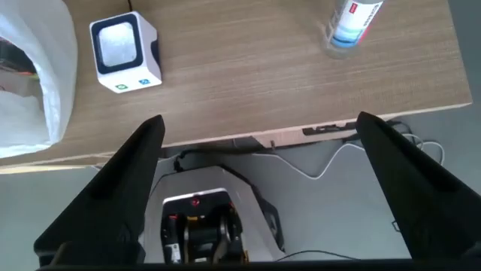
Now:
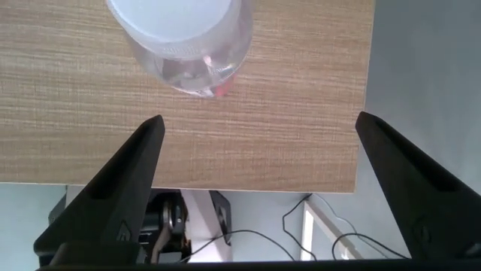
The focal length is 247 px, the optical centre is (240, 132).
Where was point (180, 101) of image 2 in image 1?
[324, 66]
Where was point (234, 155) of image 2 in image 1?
[368, 91]
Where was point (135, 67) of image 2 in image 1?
[294, 53]
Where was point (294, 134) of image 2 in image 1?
[408, 69]
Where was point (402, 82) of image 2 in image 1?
out of view
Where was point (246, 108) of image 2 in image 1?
[369, 60]
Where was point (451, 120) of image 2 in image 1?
out of view
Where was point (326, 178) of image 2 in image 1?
[444, 96]
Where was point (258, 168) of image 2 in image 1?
[388, 97]
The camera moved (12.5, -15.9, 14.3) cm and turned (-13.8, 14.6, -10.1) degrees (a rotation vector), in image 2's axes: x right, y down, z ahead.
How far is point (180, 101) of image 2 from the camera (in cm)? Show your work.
In image 1: (324, 66)
Lens distortion: small
Corrected for the turn = (324, 66) rotated by (13.8, -14.6, 10.1) degrees = (278, 14)
Disparity in x = 278 − 180 = 98 px
Pixels from centre = 278 − 240 = 38 px
Depth = (focal length × move right − pixels from centre × move ahead) ÷ disparity = (247 × 12.5 − 38 × 14.3) ÷ 98 = (3087.5 − 543.4) ÷ 98 = 2544.1 ÷ 98 = 26.0 cm
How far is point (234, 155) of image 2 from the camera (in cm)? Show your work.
In image 1: (368, 91)
Lens distortion: small
Corrected for the turn = (368, 91) rotated by (13.8, -14.6, 10.1) degrees = (311, 51)
Disparity in y = 51 − 155 = -104 px
Pixels from centre = 51 − 132 = -81 px
Depth = (focal length × move down − pixels from centre × move ahead) ÷ disparity = (247 × (-15.9) − (-81) × 14.3) ÷ (-104) = (-3927.3 − (-1158.3)) ÷ (-104) = -2769 ÷ (-104) = 26.6 cm
